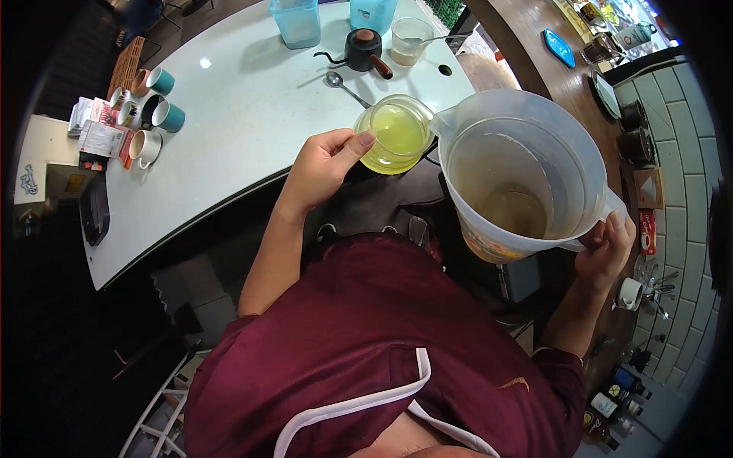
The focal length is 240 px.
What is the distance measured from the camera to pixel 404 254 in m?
0.386

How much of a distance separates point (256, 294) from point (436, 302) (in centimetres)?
23.9

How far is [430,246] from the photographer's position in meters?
1.202

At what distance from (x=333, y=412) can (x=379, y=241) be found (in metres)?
0.342

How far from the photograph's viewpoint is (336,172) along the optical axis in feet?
0.779

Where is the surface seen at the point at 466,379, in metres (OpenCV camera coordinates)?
(0.081, 0.120, 0.158)

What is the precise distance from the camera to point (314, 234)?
139.2 cm

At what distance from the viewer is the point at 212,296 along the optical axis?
143.6 centimetres

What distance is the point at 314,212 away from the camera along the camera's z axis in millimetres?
1412

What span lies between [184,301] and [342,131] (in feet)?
5.909

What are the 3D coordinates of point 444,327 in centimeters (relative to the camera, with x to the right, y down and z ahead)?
(8.0, 9.7, 22.8)

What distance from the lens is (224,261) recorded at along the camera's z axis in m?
1.453

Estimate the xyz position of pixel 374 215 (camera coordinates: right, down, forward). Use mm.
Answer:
(29, -127, 1439)

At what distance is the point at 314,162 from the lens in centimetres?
23.5

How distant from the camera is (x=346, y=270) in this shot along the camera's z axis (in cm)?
32.0

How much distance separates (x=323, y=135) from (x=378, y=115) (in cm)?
17.2
